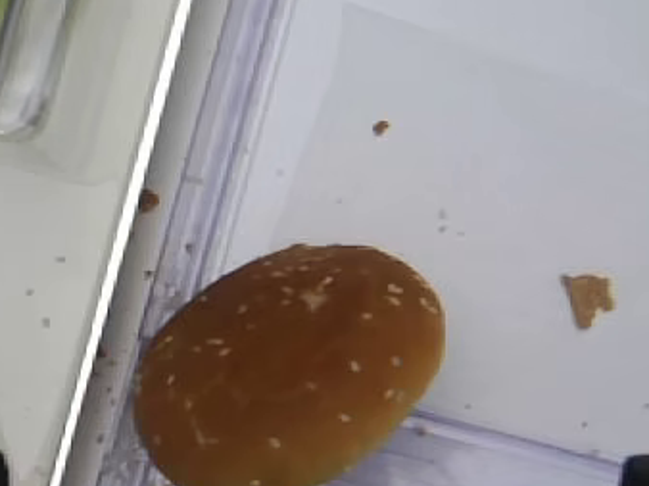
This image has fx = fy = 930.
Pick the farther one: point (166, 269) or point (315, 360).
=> Point (166, 269), it's more distant.
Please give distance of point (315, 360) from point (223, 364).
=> ~2.5 centimeters
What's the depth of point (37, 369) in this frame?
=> Close to 29.6 centimeters.
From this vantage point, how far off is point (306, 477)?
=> I'd estimate 22.0 centimeters.
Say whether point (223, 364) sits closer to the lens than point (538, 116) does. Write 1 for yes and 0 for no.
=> 1
